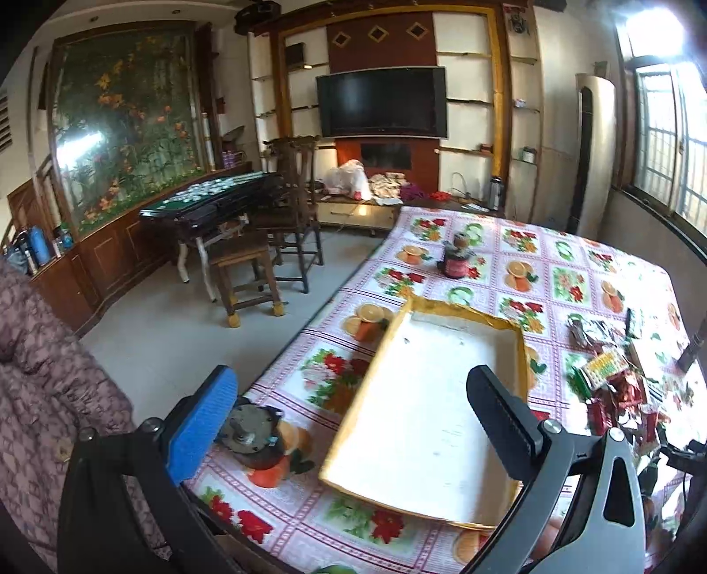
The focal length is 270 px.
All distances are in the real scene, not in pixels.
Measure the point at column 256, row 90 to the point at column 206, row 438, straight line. Around 3.3 meters.
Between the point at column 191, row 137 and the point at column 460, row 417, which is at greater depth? I think the point at column 191, row 137.
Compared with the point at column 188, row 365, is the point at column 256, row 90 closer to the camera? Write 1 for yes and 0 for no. 0
